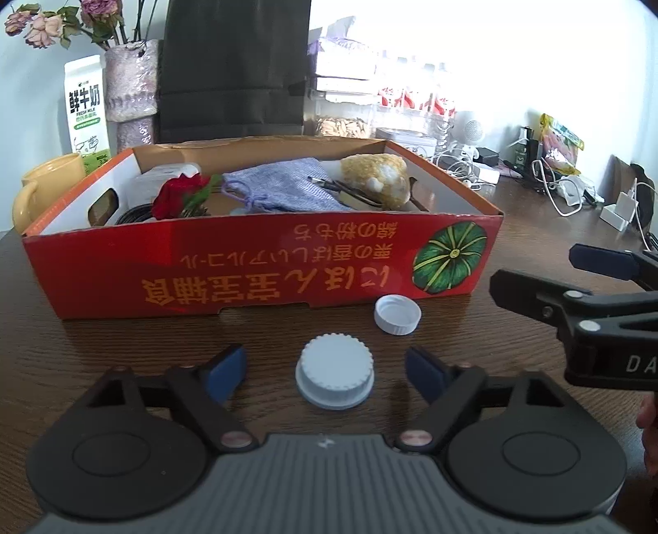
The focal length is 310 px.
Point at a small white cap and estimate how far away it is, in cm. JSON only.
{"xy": [398, 314], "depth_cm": 19.2}
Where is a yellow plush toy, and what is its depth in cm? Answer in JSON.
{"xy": [376, 178], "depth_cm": 26.0}
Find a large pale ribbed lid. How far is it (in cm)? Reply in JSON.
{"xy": [334, 377], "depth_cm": 14.0}
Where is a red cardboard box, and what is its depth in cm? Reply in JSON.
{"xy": [246, 279], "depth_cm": 17.3}
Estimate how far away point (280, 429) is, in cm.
13.1
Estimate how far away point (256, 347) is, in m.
0.171
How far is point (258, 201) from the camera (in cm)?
17.9
